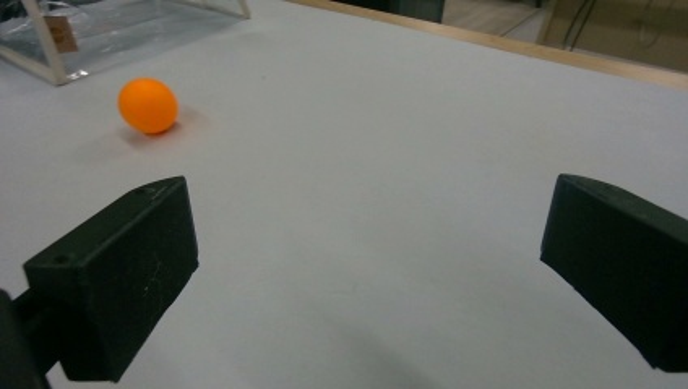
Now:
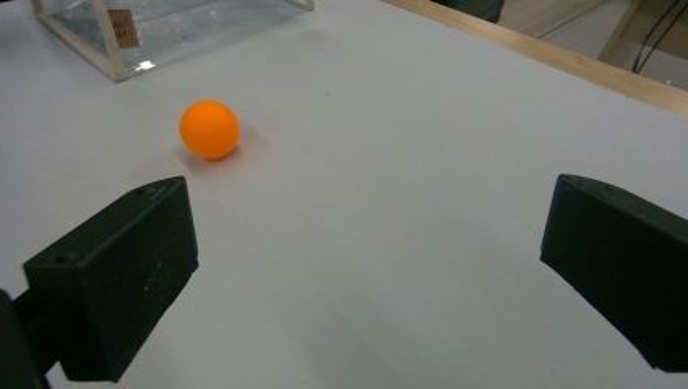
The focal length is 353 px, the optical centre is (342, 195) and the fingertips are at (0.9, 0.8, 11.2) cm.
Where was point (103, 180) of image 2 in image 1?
[44, 162]
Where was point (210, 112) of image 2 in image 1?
[146, 87]
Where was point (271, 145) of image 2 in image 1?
[213, 122]
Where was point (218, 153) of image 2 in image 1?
[157, 126]
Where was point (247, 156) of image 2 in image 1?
[188, 131]
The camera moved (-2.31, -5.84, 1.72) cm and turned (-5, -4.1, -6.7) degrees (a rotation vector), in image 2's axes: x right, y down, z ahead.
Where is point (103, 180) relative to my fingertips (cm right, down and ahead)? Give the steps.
In image 1: (44, 162)
Lens distortion: small
Without the rotation = (44, 162) rotated by (5, 4.1, 6.7) degrees = (88, 101)
Parallax in y = 101 - 180 = -79 px
Pixels from centre = 101 - 195 = -94 px
Depth = (focal length * move down - pixels from centre * move ahead) / parallax = (353 * (-5.84) - (-94) * 1.72) / (-79) = (-2061.52 - (-161.68)) / (-79) = -1899.84 / (-79) = 24.0 cm
Right of the camera ~ -16.4 cm
Down from the camera ~ -1.0 cm
Offset = (right, down, depth) - fingertips = (-16.4, -1.0, 24.0) - (0.9, 0.8, 11.2) = (-17.3, -1.8, 12.8) cm
Between the fingers? no
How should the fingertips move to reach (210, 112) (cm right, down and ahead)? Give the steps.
In image 1: (146, 87)
Lens distortion: small
Without the rotation = (146, 87) rotated by (5, 4.1, 6.7) degrees = (187, 36)
Parallax in y = 36 - 112 = -76 px
Pixels from centre = 36 - 195 = -159 px
Depth = (focal length * move down - pixels from centre * move ahead) / parallax = (353 * (-5.84) - (-159) * 1.72) / (-76) = (-2061.52 - (-273.48)) / (-76) = -1788.04 / (-76) = 23.5 cm
Right of the camera = (x - centre x) * depth / focal length = (210 - 342) * 23.5 / 353 = -8.8 cm
Down from the camera = (y - centre y) * depth / focal length = (112 - 195) * 23.5 / 353 = -5.5 cm
Offset = (right, down, depth) - fingertips = (-8.8, -5.5, 23.5) - (0.9, 0.8, 11.2) = (-9.7, -6.3, 12.3) cm
Between the fingers? no
